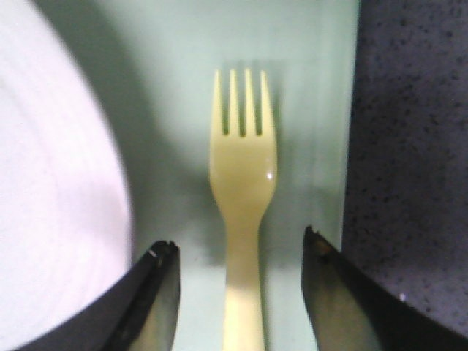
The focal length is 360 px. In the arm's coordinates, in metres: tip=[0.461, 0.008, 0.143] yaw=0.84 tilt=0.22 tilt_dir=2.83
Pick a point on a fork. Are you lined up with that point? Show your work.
Fork: pixel (242, 219)
Where the gripper would land: (246, 238)
Offset right in the image ≈ -0.002 m
Offset up in the image ≈ 0.008 m
Image right, in the arm's axes = (cos(yaw), sin(yaw)) = (cos(0.84), sin(0.84)) = (0.667, 0.745)
Image up, in the arm's axes = (-sin(yaw), cos(yaw)) = (-0.745, 0.667)
Move = offset right × image right + offset up × image up = -0.002 × (0.667, 0.745) + 0.008 × (-0.745, 0.667) = (-0.007, 0.004) m
New position = tip + move = (0.461, 0.008) + (-0.007, 0.004) = (0.454, 0.012) m
Distance to move = √((-0.007)² + 0.004²) = 0.008 m
Lined up (within 0.02 m)? 0.008 < 0.02, so yes
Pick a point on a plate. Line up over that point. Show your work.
Plate: pixel (51, 190)
Where the gripper would land: (246, 238)
Offset right in the image ≈ -0.078 m
Offset up in the image ≈ 0.020 m
Image right, in the arm's axes = (cos(yaw), sin(yaw)) = (cos(0.84), sin(0.84)) = (0.667, 0.745)
Image up, in the arm's axes = (-sin(yaw), cos(yaw)) = (-0.745, 0.667)
Move = offset right × image right + offset up × image up = -0.078 × (0.667, 0.745) + 0.020 × (-0.745, 0.667) = (-0.067, -0.045) m
New position = tip + move = (0.461, 0.008) + (-0.067, -0.045) = (0.394, -0.037) m
Distance to move = √((-0.067)² + (-0.045)²) = 0.081 m
Lined up before the move (within 0.02 m)? 0.081 ≥ 0.02, so no
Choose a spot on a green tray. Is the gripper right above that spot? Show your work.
Green tray: pixel (307, 110)
Where the gripper would land: (246, 238)
Offset right in the image ≈ 0.023 m
Offset up in the image ≈ 0.049 m
Image right, in the arm's axes = (cos(yaw), sin(yaw)) = (cos(0.84), sin(0.84)) = (0.667, 0.745)
Image up, in the arm's axes = (-sin(yaw), cos(yaw)) = (-0.745, 0.667)
Move = offset right × image right + offset up × image up = 0.023 × (0.667, 0.745) + 0.049 × (-0.745, 0.667) = (-0.021, 0.050) m
New position = tip + move = (0.461, 0.008) + (-0.021, 0.050) = (0.440, 0.058) m
Distance to move = √((-0.021)² + 0.050²) = 0.054 m
Lined up (within 0.02 m)? 0.054 ≥ 0.02, so no
